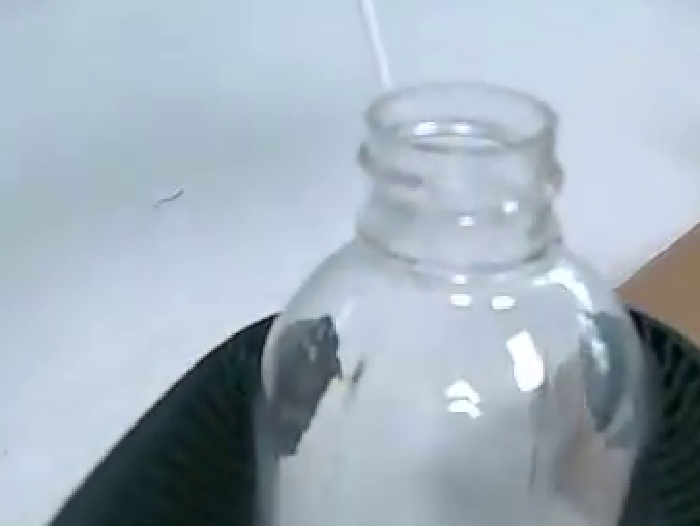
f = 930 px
Of the point at column 603, row 266 and the point at column 17, row 145, the one farther from the camera is the point at column 17, row 145.
The actual distance between the point at column 574, row 110 and the point at column 676, row 154 is close to 58 millimeters.
Ranking the point at column 574, row 110 and the point at column 214, row 319 by depth, the farther comes out as the point at column 574, row 110.
The distance from the point at column 199, row 394 to the point at column 334, row 239 is 251 millimeters.
